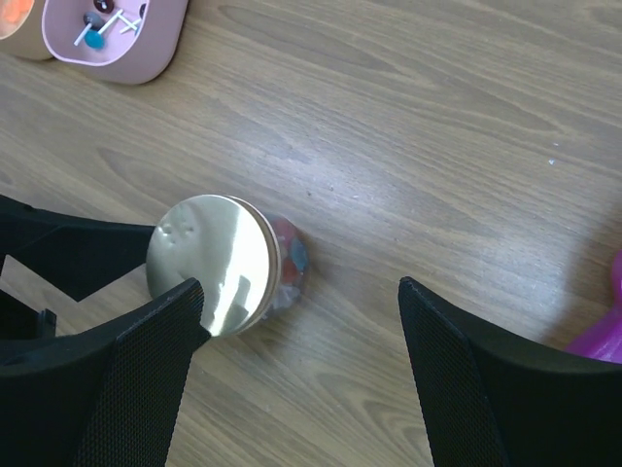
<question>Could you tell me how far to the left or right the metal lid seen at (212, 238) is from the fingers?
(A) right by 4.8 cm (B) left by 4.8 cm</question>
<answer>B</answer>
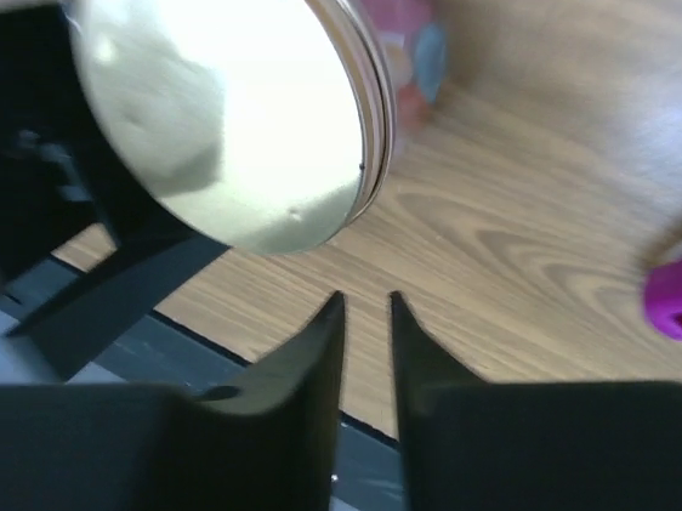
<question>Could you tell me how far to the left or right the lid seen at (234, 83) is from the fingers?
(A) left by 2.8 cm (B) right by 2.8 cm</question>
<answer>A</answer>
